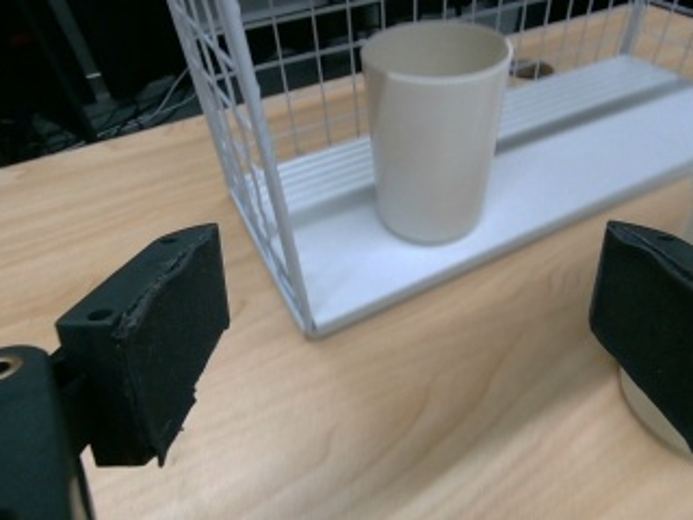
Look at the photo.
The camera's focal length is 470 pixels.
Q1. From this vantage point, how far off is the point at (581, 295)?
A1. 10.1 in.

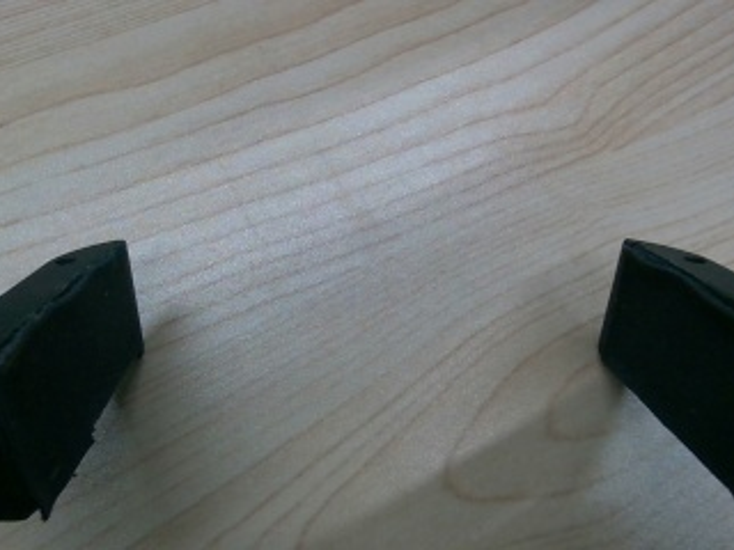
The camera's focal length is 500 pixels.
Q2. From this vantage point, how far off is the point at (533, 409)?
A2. 3.7 in.

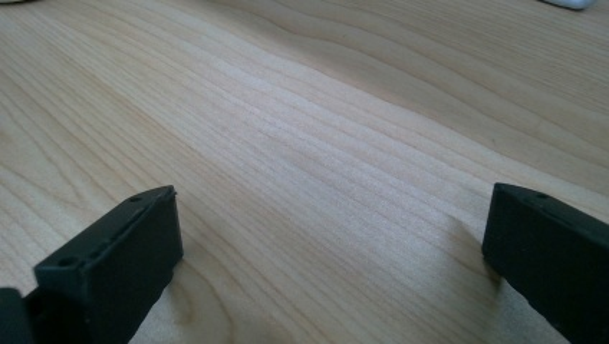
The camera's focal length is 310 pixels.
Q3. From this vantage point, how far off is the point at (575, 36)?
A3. 5.4 in.

